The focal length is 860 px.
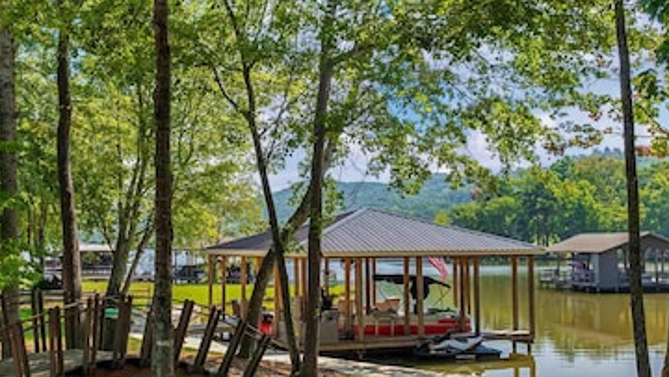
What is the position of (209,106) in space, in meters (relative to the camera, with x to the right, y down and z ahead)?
(-2.68, -1.74, 18.37)

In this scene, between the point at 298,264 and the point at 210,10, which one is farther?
the point at 298,264

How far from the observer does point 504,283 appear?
56587 millimetres

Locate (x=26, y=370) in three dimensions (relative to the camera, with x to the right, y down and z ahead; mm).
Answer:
(-2982, 1765, 8230)

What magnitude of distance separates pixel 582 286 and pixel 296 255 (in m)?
28.8

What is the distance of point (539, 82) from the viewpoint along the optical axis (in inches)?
463

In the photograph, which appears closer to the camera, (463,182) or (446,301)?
(463,182)

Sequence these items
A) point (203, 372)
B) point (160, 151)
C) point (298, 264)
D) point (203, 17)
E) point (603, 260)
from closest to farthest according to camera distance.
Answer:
1. point (160, 151)
2. point (203, 372)
3. point (203, 17)
4. point (298, 264)
5. point (603, 260)

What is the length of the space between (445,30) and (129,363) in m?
4.93

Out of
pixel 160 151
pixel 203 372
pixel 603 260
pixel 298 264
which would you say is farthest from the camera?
pixel 603 260

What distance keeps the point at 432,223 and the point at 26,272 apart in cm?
1391

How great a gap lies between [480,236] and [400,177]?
30.8ft

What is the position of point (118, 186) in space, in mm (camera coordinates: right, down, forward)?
(-5161, -43, 20414)

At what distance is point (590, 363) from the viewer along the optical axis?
18829 millimetres

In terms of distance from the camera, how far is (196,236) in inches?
1152

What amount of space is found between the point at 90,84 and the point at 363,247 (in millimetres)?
6970

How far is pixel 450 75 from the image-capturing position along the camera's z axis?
37.5ft

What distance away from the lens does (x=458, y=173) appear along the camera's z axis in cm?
1355

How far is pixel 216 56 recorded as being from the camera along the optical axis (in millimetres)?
11804

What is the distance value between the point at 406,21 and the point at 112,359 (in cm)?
488

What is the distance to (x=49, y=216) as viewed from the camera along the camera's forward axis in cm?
2691

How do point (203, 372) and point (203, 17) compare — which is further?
point (203, 17)

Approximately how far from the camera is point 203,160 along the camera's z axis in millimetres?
19968
